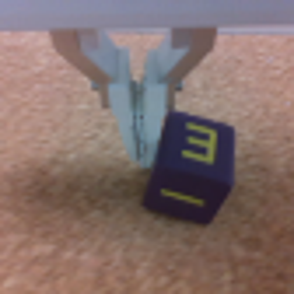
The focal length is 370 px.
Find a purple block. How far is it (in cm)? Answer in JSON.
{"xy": [194, 173], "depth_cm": 15.2}
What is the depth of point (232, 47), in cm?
28.9
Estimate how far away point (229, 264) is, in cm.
16.5
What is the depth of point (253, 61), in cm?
27.6
